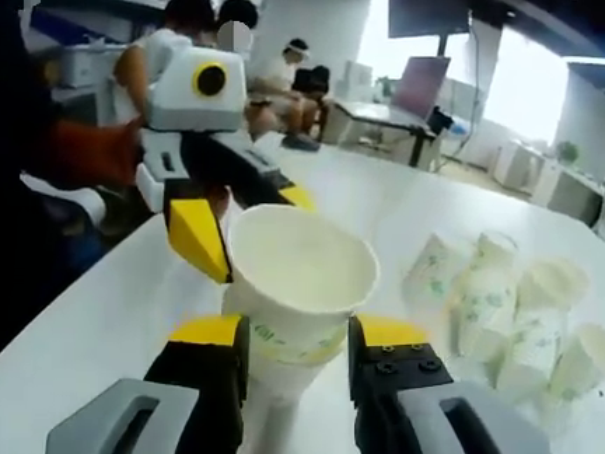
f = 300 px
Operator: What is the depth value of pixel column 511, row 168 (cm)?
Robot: 372.6
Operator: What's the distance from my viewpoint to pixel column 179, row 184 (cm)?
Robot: 16.1
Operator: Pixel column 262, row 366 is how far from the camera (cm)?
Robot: 14.3
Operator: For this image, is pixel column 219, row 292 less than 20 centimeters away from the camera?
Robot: no
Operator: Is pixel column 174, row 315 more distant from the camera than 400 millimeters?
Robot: no
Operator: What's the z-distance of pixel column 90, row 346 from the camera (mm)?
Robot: 181
